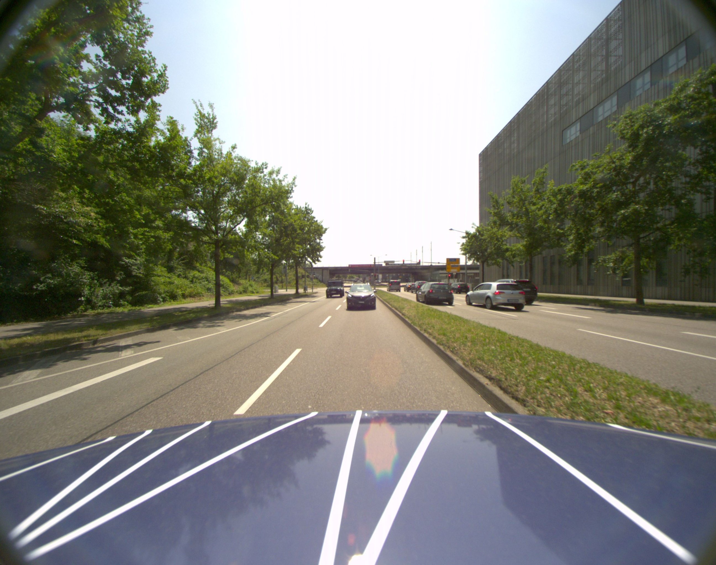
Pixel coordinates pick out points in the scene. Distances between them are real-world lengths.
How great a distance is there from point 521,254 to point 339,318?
29542 millimetres

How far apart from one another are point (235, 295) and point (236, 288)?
475 centimetres

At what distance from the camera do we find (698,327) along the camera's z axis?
9208 mm

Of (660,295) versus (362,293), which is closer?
(362,293)

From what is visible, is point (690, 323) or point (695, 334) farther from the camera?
point (690, 323)

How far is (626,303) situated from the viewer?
1803 cm

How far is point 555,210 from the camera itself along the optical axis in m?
17.1

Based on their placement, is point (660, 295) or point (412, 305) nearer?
point (412, 305)

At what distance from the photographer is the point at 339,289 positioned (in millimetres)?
27039

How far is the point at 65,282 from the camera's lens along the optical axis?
11.8 metres

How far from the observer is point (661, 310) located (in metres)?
13.2

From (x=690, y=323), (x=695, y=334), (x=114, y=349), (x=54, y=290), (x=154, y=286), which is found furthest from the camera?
(x=154, y=286)

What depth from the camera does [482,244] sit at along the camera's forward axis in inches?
1486

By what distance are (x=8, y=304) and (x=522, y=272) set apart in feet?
156

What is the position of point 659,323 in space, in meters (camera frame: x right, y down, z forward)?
(12.12, 1.53, 10.15)

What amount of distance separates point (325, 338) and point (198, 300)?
19.2 meters

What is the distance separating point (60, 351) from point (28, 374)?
1585 mm

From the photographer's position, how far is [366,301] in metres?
14.2

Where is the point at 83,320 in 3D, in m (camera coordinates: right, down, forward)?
(-12.95, 1.65, 11.81)

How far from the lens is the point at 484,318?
35.0 ft

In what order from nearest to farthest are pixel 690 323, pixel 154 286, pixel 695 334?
pixel 695 334 < pixel 690 323 < pixel 154 286

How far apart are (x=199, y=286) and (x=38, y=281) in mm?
13880

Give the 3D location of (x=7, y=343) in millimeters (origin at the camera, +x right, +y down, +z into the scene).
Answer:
(-10631, 1743, 7585)
